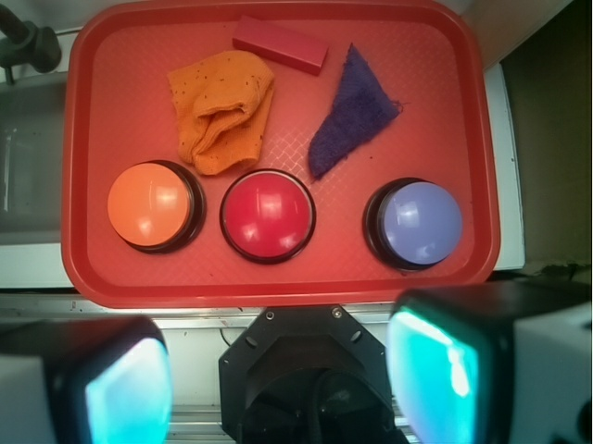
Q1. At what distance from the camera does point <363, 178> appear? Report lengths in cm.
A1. 31.3 cm

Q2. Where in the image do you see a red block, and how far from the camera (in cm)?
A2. <280, 43>, 30.8 cm

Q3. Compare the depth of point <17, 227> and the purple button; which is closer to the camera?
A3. The purple button

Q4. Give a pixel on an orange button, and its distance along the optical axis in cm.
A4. <153, 204>, 27.0 cm

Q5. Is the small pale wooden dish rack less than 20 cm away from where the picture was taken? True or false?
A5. Can't see any small pale wooden dish rack

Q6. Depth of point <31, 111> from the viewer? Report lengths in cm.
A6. 32.4 cm

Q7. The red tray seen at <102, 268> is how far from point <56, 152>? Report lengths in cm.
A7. 14.2 cm

